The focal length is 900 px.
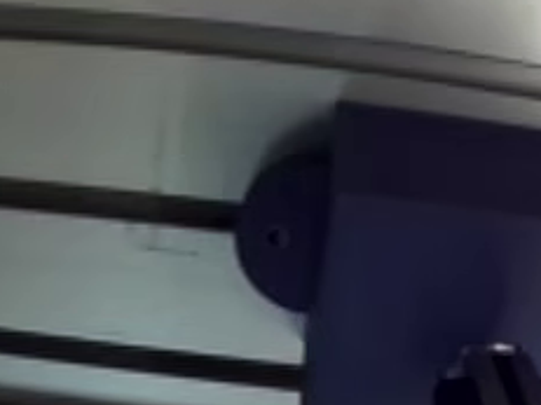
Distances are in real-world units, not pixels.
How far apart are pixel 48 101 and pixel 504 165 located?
4.84 inches

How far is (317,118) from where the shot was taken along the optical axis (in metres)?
0.24

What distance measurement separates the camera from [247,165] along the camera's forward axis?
0.25 m

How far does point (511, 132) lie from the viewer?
0.23 m

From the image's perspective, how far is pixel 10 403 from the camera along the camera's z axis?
280mm

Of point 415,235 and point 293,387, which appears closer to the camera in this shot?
point 415,235

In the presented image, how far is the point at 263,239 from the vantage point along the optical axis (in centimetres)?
24.1

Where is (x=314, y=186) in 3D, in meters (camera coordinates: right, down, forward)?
(0.012, -0.004, 0.237)

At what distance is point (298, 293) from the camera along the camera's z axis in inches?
9.65

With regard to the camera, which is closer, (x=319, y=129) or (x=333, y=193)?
(x=333, y=193)

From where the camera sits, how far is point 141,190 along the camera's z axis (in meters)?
0.25

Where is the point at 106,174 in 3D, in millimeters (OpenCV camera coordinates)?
(-46, -8, 249)

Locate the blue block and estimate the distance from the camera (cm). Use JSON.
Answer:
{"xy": [488, 242], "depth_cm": 17.4}

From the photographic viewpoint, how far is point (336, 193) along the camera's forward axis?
174mm

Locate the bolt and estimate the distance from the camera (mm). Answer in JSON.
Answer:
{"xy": [500, 352], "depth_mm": 172}

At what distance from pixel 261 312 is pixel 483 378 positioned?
0.11 metres

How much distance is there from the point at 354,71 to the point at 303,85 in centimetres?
1.4

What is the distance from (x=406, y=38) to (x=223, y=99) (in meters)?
0.05
